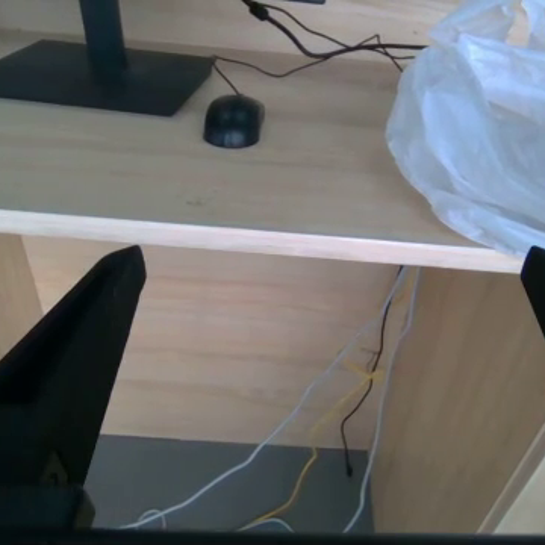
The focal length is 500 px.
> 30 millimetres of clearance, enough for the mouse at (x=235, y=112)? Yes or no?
No
